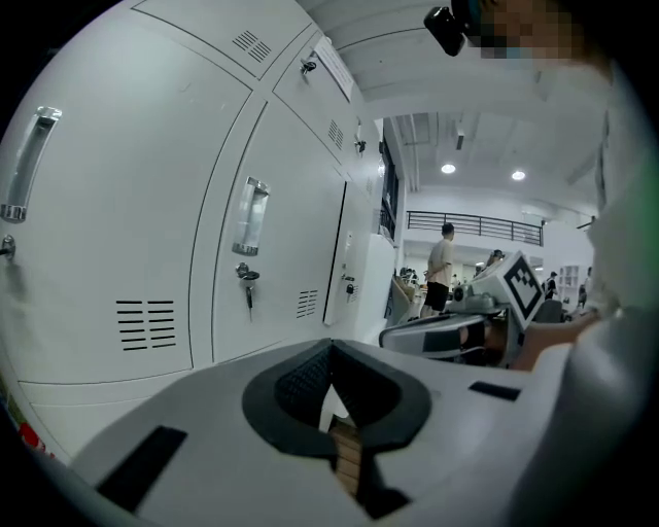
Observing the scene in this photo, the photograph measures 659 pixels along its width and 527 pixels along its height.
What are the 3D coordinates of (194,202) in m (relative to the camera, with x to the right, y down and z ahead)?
(-0.158, -0.070, 0.140)

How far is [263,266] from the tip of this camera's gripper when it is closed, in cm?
17.9

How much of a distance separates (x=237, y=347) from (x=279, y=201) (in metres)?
0.251

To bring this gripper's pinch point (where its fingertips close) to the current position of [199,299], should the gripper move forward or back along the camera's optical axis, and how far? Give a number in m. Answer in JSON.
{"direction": "forward", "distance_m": 0.049}

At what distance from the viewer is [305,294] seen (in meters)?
0.340

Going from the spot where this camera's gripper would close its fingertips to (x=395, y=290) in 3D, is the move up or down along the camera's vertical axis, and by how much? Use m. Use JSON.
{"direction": "down", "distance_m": 0.143}

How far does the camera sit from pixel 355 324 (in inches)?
26.05

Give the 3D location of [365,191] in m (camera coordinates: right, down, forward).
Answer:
(0.134, -0.278, 0.571)

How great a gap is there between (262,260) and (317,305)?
0.204 metres

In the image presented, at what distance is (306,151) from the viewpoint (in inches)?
10.98

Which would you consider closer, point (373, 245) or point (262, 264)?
point (262, 264)

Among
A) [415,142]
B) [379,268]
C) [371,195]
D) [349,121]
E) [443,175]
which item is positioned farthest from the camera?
[443,175]

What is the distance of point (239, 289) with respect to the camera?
206 millimetres

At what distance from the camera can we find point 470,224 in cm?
460.5

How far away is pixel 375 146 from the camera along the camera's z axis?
2.091 feet

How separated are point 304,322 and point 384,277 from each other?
2.245 feet

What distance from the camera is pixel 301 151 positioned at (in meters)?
0.267

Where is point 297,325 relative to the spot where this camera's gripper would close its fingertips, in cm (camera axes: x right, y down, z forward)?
(-8.3, 8.8, 21.9)

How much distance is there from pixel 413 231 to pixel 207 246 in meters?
6.711

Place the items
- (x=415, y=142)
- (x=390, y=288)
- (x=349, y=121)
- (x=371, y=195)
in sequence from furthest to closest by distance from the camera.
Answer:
(x=415, y=142) → (x=390, y=288) → (x=371, y=195) → (x=349, y=121)

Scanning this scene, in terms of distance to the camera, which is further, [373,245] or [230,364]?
[373,245]

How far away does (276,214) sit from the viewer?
247 mm

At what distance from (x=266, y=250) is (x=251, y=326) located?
0.421ft

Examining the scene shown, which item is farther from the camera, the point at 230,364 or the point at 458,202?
the point at 458,202

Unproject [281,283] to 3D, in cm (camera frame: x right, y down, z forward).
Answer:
(-9.0, 3.8, 27.7)

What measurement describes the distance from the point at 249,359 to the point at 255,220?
0.198 meters

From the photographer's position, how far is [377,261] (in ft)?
2.475
